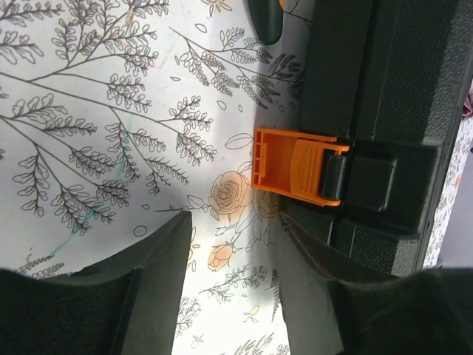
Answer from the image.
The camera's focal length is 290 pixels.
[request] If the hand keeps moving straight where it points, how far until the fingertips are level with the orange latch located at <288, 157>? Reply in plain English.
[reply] The forward distance from the fingertips along the gripper's pointing direction to the orange latch located at <288, 157> is 1.3 in.
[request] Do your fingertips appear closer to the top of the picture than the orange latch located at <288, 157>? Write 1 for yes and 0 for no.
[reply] 0.
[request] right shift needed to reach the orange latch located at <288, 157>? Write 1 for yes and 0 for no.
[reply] 1
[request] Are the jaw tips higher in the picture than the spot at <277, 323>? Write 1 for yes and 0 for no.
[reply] 1.
